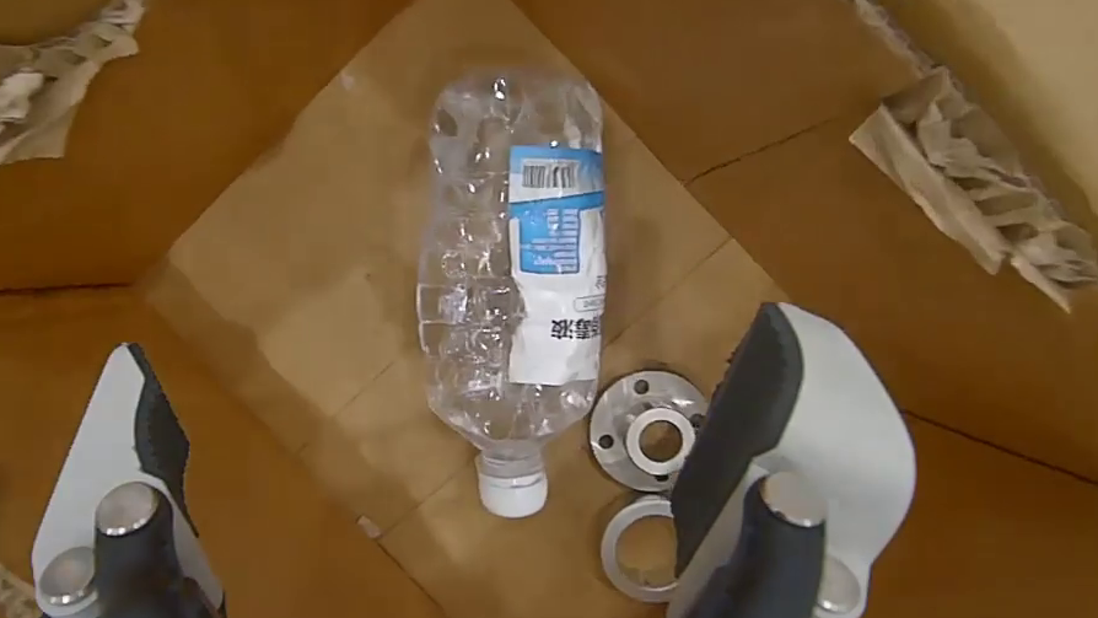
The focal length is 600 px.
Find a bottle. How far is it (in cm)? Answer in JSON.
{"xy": [510, 297], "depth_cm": 23.2}
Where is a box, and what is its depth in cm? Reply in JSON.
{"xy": [220, 199], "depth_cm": 28.1}
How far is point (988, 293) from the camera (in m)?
0.15
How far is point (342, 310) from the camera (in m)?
0.28
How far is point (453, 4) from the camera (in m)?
0.27
